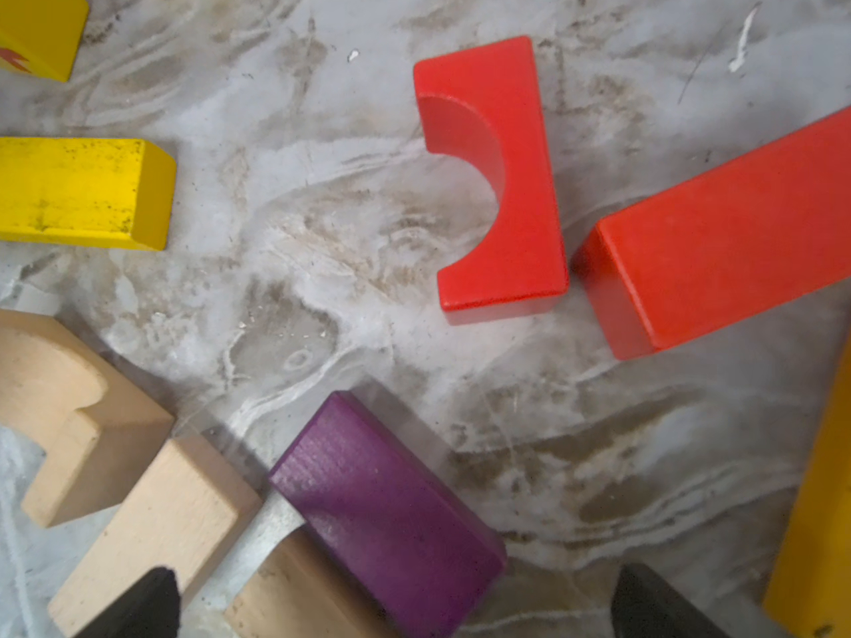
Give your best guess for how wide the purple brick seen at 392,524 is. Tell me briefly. Close to 0.031 meters.
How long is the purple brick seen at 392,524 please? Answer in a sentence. My estimate is 0.058 meters.
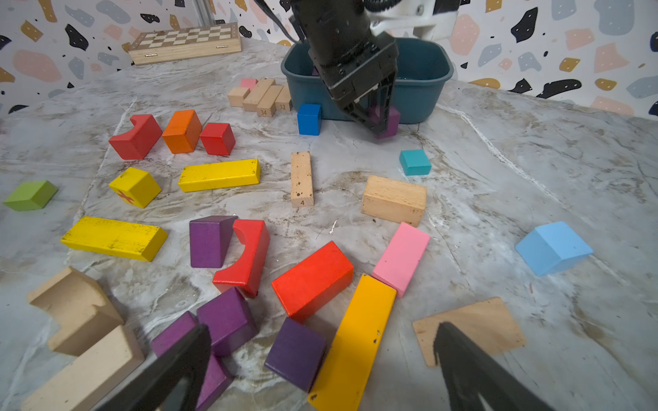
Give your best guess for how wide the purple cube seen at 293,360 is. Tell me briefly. Close to 0.032 meters.
